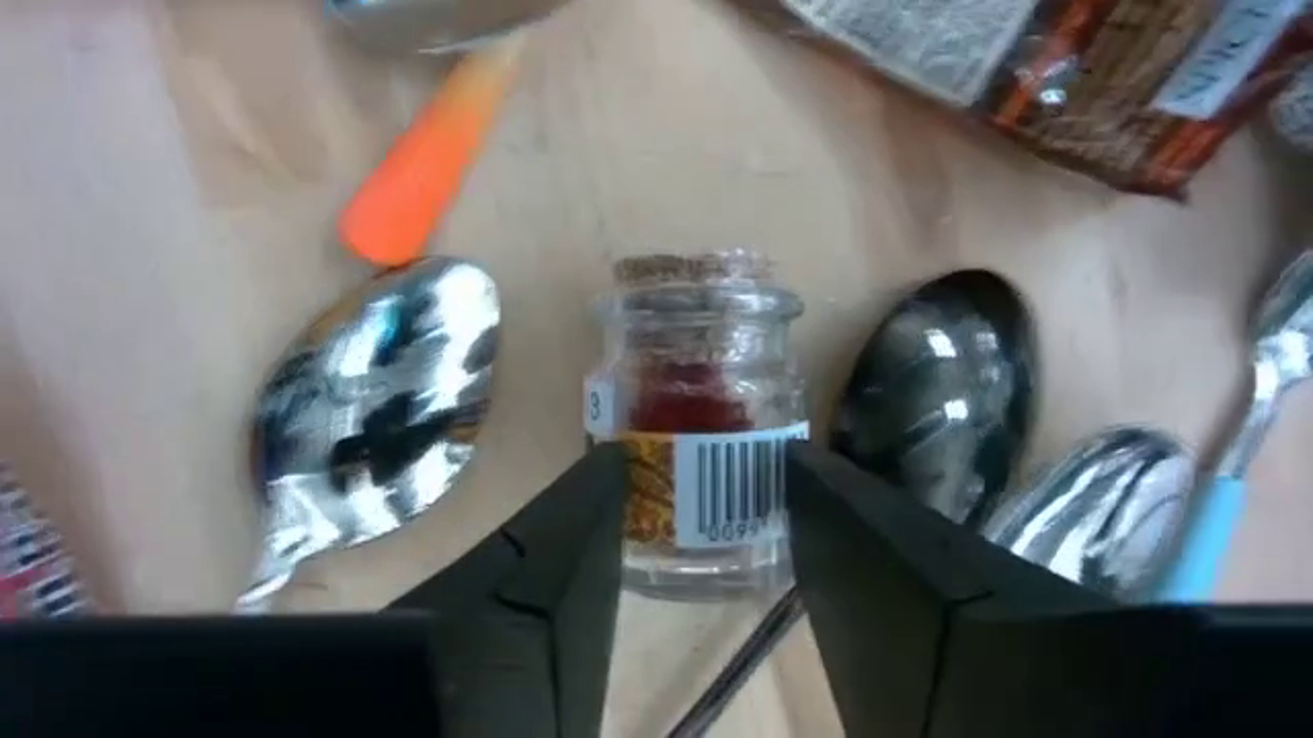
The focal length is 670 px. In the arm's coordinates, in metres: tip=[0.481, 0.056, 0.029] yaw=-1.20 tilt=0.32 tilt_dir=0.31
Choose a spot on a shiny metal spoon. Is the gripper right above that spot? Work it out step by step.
Shiny metal spoon: pixel (380, 411)
Where the gripper would land: (717, 478)
Gap right in the picture ≈ -0.063 m
Gap up in the picture ≈ 0.008 m
Picture right, in the arm's axes = (cos(yaw), sin(yaw)) = (cos(-1.20), sin(-1.20)) = (0.362, -0.932)
Picture up, in the arm's axes = (-sin(yaw), cos(yaw)) = (0.932, 0.362)
Move = gap right * picture right + gap up * picture up = -0.063 * (0.362, -0.932) + 0.008 * (0.932, 0.362) = (-0.015, 0.062) m
Goal = tip + move = (0.481, 0.056) + (-0.015, 0.062) = (0.466, 0.118) m
Distance to move = sqrt((-0.015)^2 + 0.062^2) = 0.064 m
Lined up (within 0.02 m)? 0.064 >= 0.02, so no
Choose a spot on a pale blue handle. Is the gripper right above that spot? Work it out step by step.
Pale blue handle: pixel (1203, 511)
Where the gripper would land: (717, 478)
Gap right in the picture ≈ 0.115 m
Gap up in the picture ≈ -0.017 m
Picture right, in the arm's axes = (cos(yaw), sin(yaw)) = (cos(-1.20), sin(-1.20)) = (0.362, -0.932)
Picture up, in the arm's axes = (-sin(yaw), cos(yaw)) = (0.932, 0.362)
Move = gap right * picture right + gap up * picture up = 0.115 * (0.362, -0.932) + (-0.017) * (0.932, 0.362) = (0.026, -0.113) m
Goal = tip + move = (0.481, 0.056) + (0.026, -0.113) = (0.507, -0.057) m
Distance to move = sqrt(0.026^2 + (-0.113)^2) = 0.116 m
Lined up (within 0.02 m)? 0.116 >= 0.02, so no
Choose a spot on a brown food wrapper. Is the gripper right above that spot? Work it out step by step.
Brown food wrapper: pixel (1067, 60)
Where the gripper would land: (717, 478)
Gap right in the picture ≈ 0.068 m
Gap up in the picture ≈ 0.075 m
Picture right, in the arm's axes = (cos(yaw), sin(yaw)) = (cos(-1.20), sin(-1.20)) = (0.362, -0.932)
Picture up, in the arm's axes = (-sin(yaw), cos(yaw)) = (0.932, 0.362)
Move = gap right * picture right + gap up * picture up = 0.068 * (0.362, -0.932) + 0.075 * (0.932, 0.362) = (0.095, -0.036) m
Goal = tip + move = (0.481, 0.056) + (0.095, -0.036) = (0.576, 0.020) m
Distance to move = sqrt(0.095^2 + (-0.036)^2) = 0.102 m
Lined up (within 0.02 m)? 0.102 >= 0.02, so no
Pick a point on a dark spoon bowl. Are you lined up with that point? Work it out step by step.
Dark spoon bowl: pixel (934, 411)
Where the gripper would land: (717, 478)
Gap right in the picture ≈ 0.045 m
Gap up in the picture ≈ 0.008 m
Picture right, in the arm's axes = (cos(yaw), sin(yaw)) = (cos(-1.20), sin(-1.20)) = (0.362, -0.932)
Picture up, in the arm's axes = (-sin(yaw), cos(yaw)) = (0.932, 0.362)
Move = gap right * picture right + gap up * picture up = 0.045 * (0.362, -0.932) + 0.008 * (0.932, 0.362) = (0.024, -0.039) m
Goal = tip + move = (0.481, 0.056) + (0.024, -0.039) = (0.505, 0.017) m
Distance to move = sqrt(0.024^2 + (-0.039)^2) = 0.046 m
Lined up (within 0.02 m)? 0.046 >= 0.02, so no
